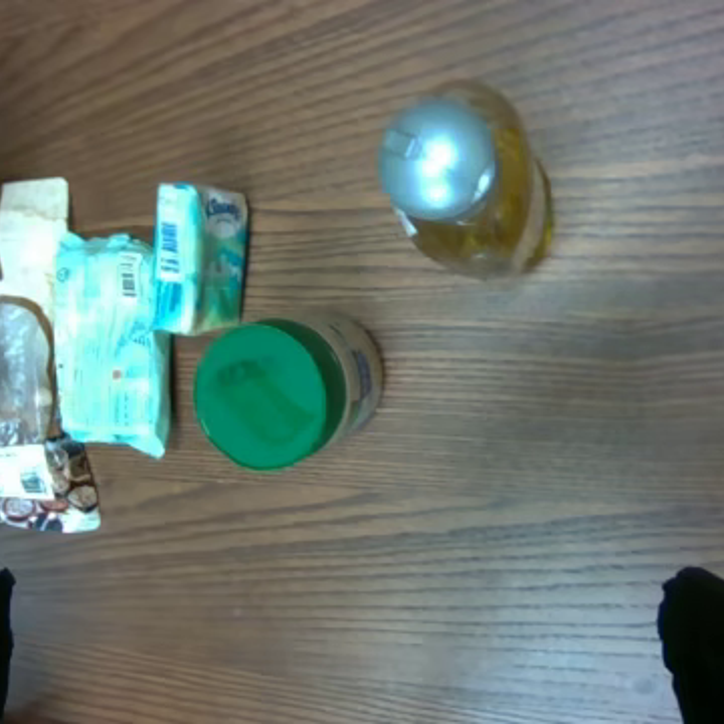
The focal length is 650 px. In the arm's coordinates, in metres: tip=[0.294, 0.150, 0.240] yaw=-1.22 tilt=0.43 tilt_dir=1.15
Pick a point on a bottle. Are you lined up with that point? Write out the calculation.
Bottle: pixel (463, 177)
Where the gripper would land: (510, 366)
Gap right in the image ≈ 0.000 m
Gap up in the image ≈ 0.071 m
Image right, in the arm's axes = (cos(yaw), sin(yaw)) = (cos(-1.22), sin(-1.22)) = (0.344, -0.939)
Image up, in the arm's axes = (-sin(yaw), cos(yaw)) = (0.939, 0.344)
Move = gap right * image right + gap up * image up = 0.000 * (0.344, -0.939) + 0.071 * (0.939, 0.344) = (0.067, 0.024) m
Goal = tip + move = (0.294, 0.150) + (0.067, 0.024) = (0.361, 0.174) m
Length of the move = sqrt(0.067^2 + 0.024^2) = 0.071 m
Lined up (within 0.02 m)? 0.071 >= 0.02, so no
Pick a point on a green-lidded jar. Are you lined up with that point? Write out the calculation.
Green-lidded jar: pixel (288, 383)
Where the gripper would land: (510, 366)
Gap right in the image ≈ -0.085 m
Gap up in the image ≈ 0.000 m
Image right, in the arm's axes = (cos(yaw), sin(yaw)) = (cos(-1.22), sin(-1.22)) = (0.344, -0.939)
Image up, in the arm's axes = (-sin(yaw), cos(yaw)) = (0.939, 0.344)
Move = gap right * image right + gap up * image up = -0.085 * (0.344, -0.939) + 0.000 * (0.939, 0.344) = (-0.029, 0.080) m
Goal = tip + move = (0.294, 0.150) + (-0.029, 0.080) = (0.265, 0.230) m
Length of the move = sqrt((-0.029)^2 + 0.080^2) = 0.085 m
Lined up (within 0.02 m)? 0.085 >= 0.02, so no
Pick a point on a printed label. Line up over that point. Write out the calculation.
Printed label: pixel (7, 471)
Where the gripper would land: (510, 366)
Gap right in the image ≈ -0.303 m
Gap up in the image ≈ -0.078 m
Image right, in the arm's axes = (cos(yaw), sin(yaw)) = (cos(-1.22), sin(-1.22)) = (0.344, -0.939)
Image up, in the arm's axes = (-sin(yaw), cos(yaw)) = (0.939, 0.344)
Move = gap right * image right + gap up * image up = -0.303 * (0.344, -0.939) + (-0.078) * (0.939, 0.344) = (-0.177, 0.258) m
Goal = tip + move = (0.294, 0.150) + (-0.177, 0.258) = (0.117, 0.408) m
Length of the move = sqrt((-0.177)^2 + 0.258^2) = 0.313 m
Already lined up (within 0.02 m)? 0.313 >= 0.02, so no
